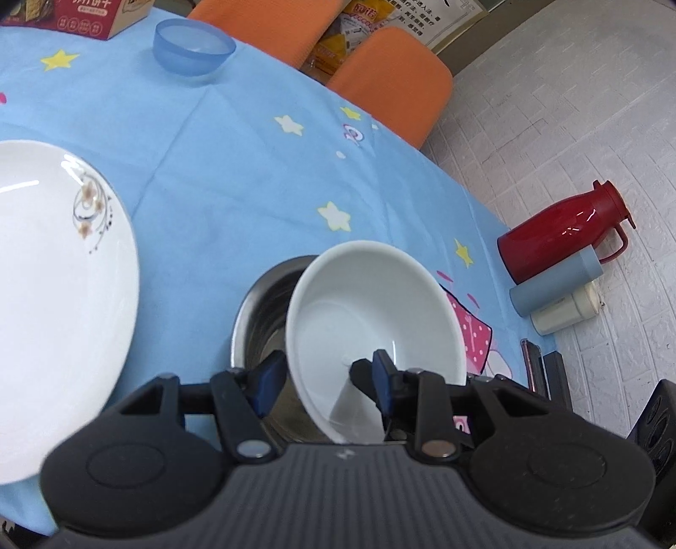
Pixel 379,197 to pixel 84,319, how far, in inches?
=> 13.1 inches
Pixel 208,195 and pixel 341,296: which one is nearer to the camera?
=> pixel 341,296
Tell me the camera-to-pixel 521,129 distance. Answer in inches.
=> 31.0 inches
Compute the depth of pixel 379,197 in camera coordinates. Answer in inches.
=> 14.7 inches
